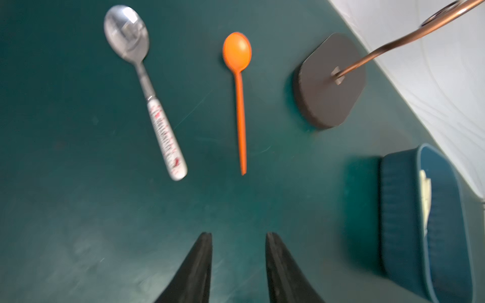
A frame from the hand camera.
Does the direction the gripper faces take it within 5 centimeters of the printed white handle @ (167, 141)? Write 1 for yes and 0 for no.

0

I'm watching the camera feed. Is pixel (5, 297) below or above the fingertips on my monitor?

In the 2D image, pixel (5, 297) is below the fingertips.

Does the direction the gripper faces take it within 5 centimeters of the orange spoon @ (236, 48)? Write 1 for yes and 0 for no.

0

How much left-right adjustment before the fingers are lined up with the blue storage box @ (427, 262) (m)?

About 0.259 meters right.

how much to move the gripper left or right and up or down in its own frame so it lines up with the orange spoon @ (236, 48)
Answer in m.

Aligning the claw with the orange spoon @ (236, 48) in the gripper's frame takes 0.004 meters left and 0.095 meters up.

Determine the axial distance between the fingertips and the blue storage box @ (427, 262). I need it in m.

0.079 meters along the approach axis.

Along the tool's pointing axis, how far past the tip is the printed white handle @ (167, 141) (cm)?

The printed white handle @ (167, 141) is 9.4 centimeters ahead.

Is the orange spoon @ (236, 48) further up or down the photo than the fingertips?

The orange spoon @ (236, 48) is further up in the photo.

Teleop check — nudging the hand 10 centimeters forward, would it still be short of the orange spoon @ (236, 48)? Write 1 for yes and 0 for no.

1

